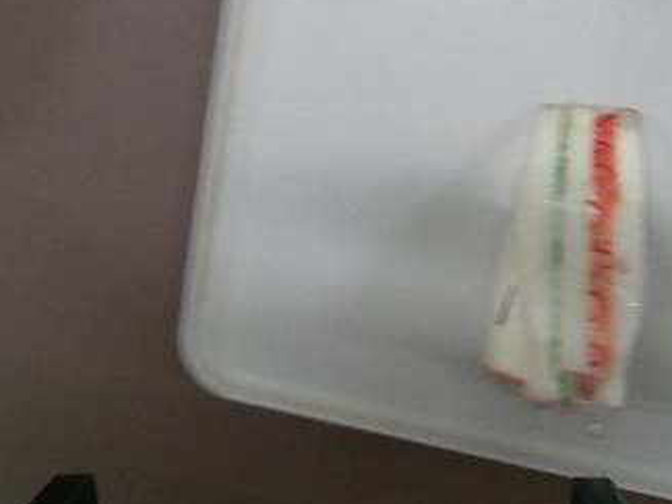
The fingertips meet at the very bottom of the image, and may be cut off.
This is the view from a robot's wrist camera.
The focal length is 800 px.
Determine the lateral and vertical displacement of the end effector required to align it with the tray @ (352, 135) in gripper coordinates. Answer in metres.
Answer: 0.010 metres left, then 0.059 metres up
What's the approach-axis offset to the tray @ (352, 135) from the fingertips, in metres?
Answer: About 0.251 metres
